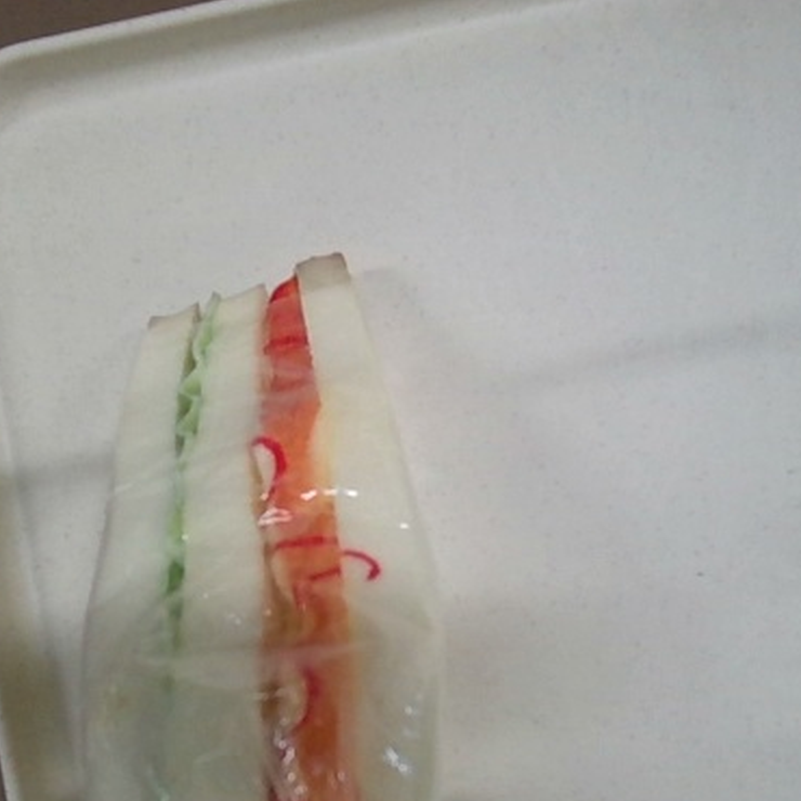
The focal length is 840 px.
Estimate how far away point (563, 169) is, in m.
0.19
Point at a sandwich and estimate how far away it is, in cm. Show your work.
Pixel: (260, 641)
Endpoints: (85, 644), (440, 644)
Apparent span = 440 − 85 = 355 px
Real span ≈ 5.2 cm
Depth = focal length × real span ÷ apparent span = 840 × 5.2 ÷ 355 = 12.3 cm
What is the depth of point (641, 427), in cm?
19.0
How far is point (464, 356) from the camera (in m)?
0.19
